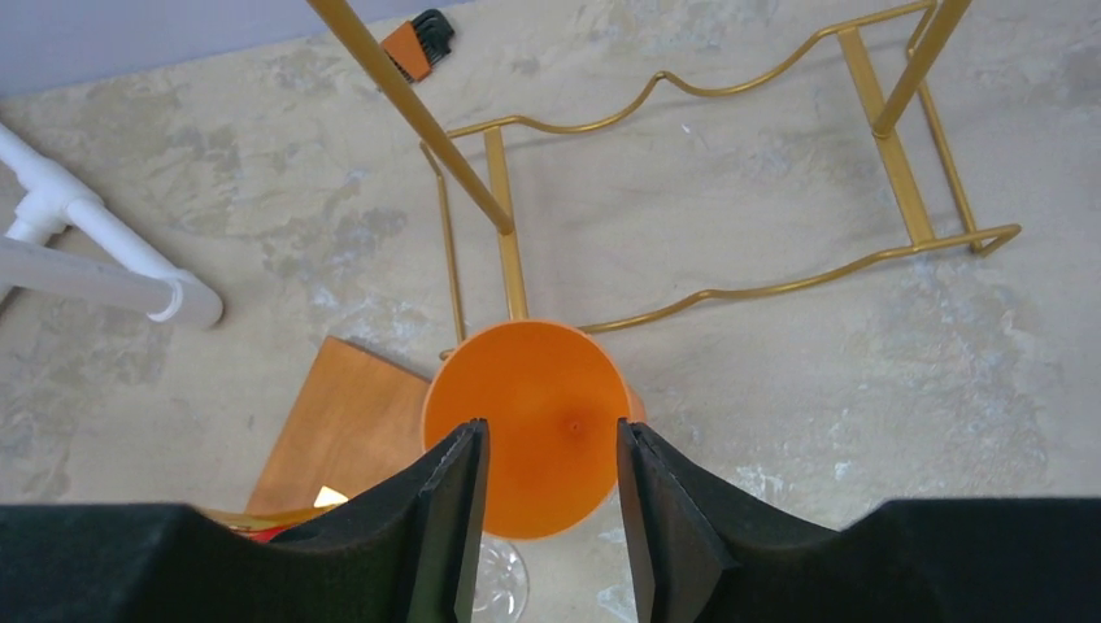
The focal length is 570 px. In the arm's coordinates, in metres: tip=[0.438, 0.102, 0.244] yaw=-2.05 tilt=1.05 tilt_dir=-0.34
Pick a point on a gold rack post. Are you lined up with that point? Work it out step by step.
Gold rack post: at (934, 38)
Where the gripper would land if it went straight down: (635, 435)
Error right in the picture ≈ 0.152 m
Error up in the picture ≈ 0.174 m
Picture right, in the arm's axes = (cos(yaw), sin(yaw)) = (cos(-2.05), sin(-2.05)) = (-0.461, -0.887)
Picture up, in the arm's axes = (-sin(yaw), cos(yaw)) = (0.887, -0.461)
Move = error right * picture right + error up * picture up = 0.152 * (-0.461, -0.887) + 0.174 * (0.887, -0.461) = (0.084, -0.215) m
Target = tip + move = (0.438, 0.102) + (0.084, -0.215) = (0.522, -0.113) m
Distance to move = sqrt(0.084^2 + (-0.215)^2) = 0.231 m
Lined up (within 0.02 m)? 0.231 >= 0.02, so no
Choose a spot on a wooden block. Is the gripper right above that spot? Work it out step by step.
Wooden block: at (349, 438)
Where the gripper would land if it went straight down: (635, 435)
Error right in the picture ≈ -0.191 m
Error up in the picture ≈ -0.002 m
Picture right, in the arm's axes = (cos(yaw), sin(yaw)) = (cos(-2.05), sin(-2.05)) = (-0.461, -0.887)
Picture up, in the arm's axes = (-sin(yaw), cos(yaw)) = (0.887, -0.461)
Move = error right * picture right + error up * picture up = -0.191 * (-0.461, -0.887) + (-0.002) * (0.887, -0.461) = (0.086, 0.170) m
Target = tip + move = (0.438, 0.102) + (0.086, 0.170) = (0.524, 0.272) m
Distance to move = sqrt(0.086^2 + 0.170^2) = 0.191 m
Lined up (within 0.02 m)? 0.191 >= 0.02, so no
